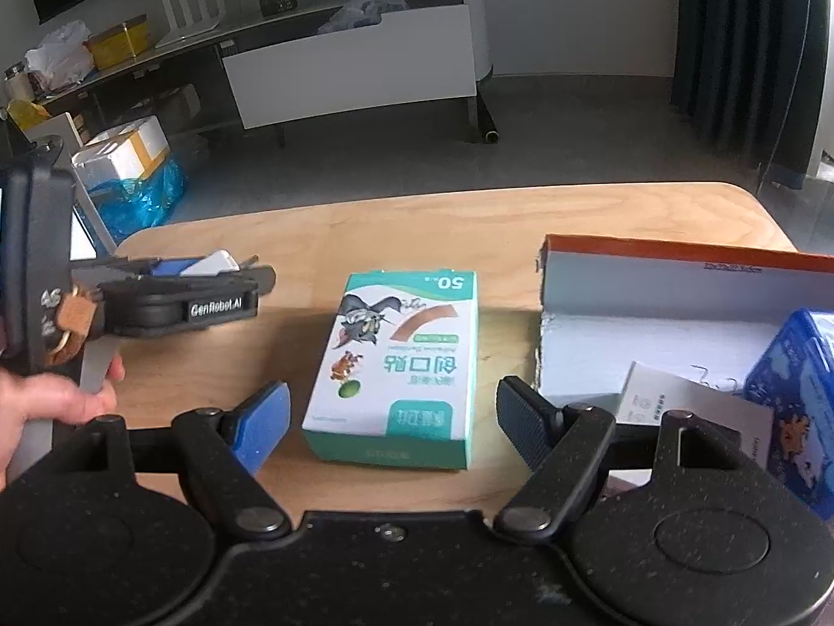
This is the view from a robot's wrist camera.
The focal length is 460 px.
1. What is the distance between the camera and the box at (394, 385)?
0.186 m
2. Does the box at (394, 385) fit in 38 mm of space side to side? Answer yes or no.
no
